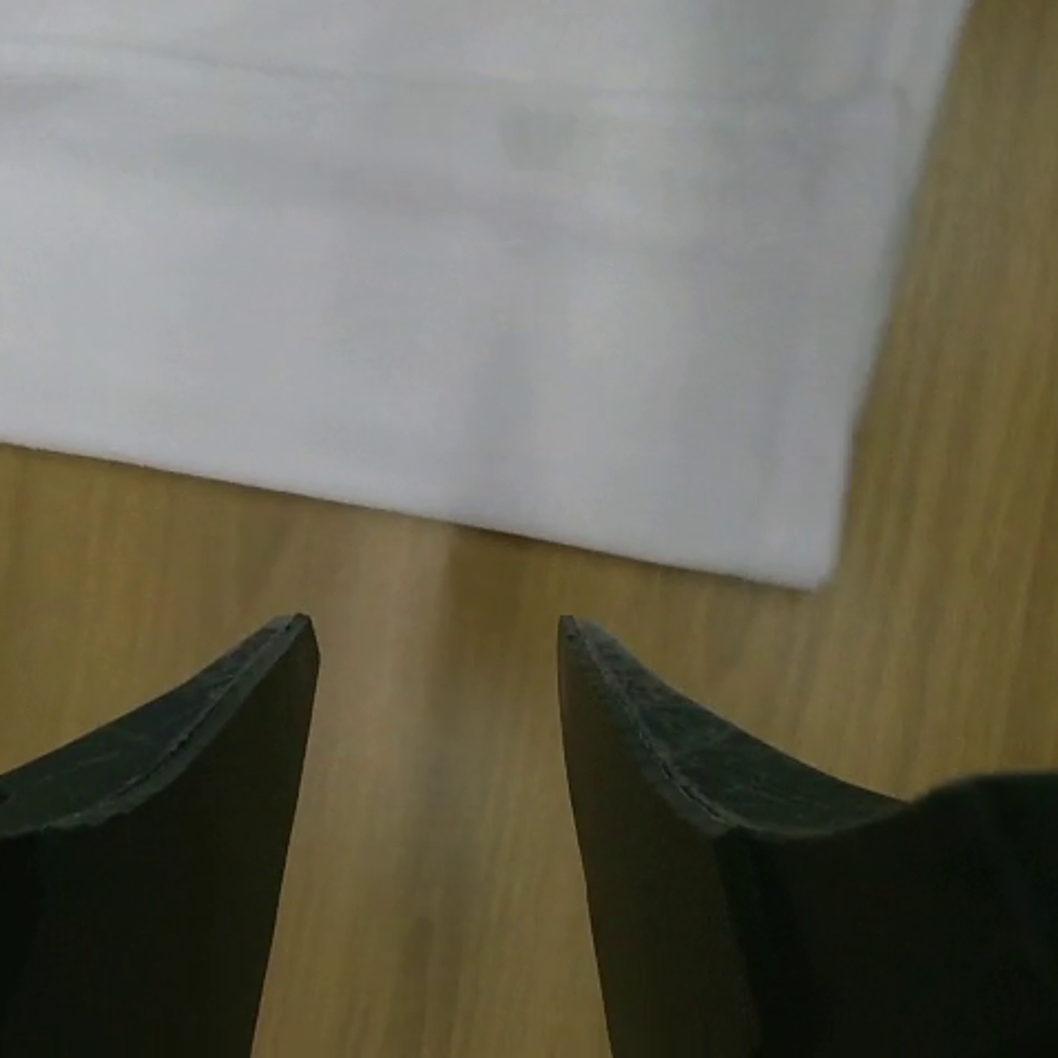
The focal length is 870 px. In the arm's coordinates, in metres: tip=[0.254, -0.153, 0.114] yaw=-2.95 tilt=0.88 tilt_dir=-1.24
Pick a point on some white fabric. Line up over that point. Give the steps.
White fabric: at (510, 262)
Where the gripper would land: (509, 589)
Error right in the image ~ 0.002 m
Error up in the image ~ 0.092 m
Image right, in the arm's axes = (cos(yaw), sin(yaw)) = (cos(-2.95), sin(-2.95)) = (-0.982, -0.190)
Image up, in the arm's axes = (-sin(yaw), cos(yaw)) = (0.190, -0.982)
Move = error right * image right + error up * image up = 0.002 * (-0.982, -0.190) + 0.092 * (0.190, -0.982) = (0.016, -0.091) m
New position = tip + move = (0.254, -0.153) + (0.016, -0.091) = (0.270, -0.244) m
Distance to move = sqrt(0.016**2 + (-0.091)**2) = 0.092 m
Lined up already (within 0.02 m)? 0.092 >= 0.02, so no
